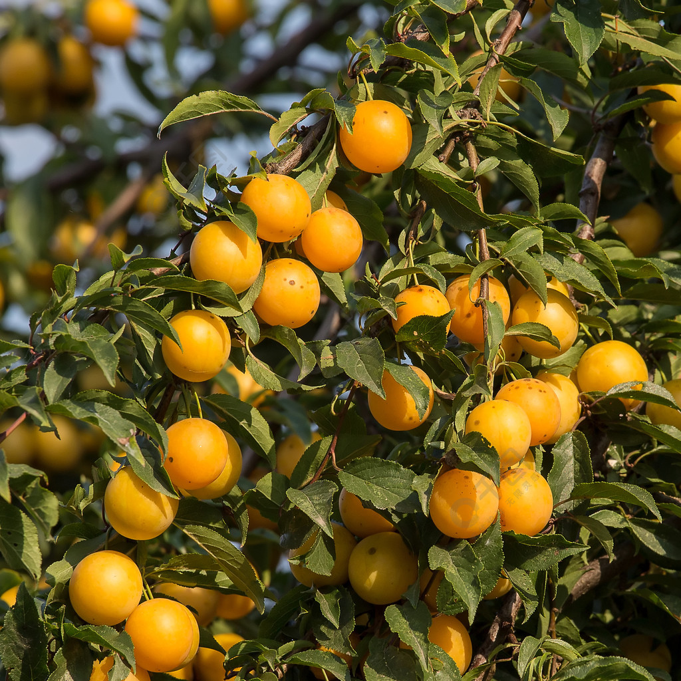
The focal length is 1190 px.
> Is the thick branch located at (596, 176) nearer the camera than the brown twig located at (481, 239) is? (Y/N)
N.
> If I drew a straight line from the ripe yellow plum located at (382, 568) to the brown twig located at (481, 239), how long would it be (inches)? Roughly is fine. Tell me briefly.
My estimate is 6 in.
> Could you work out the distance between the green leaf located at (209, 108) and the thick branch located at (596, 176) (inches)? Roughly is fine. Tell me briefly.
About 8 in, straight-line.
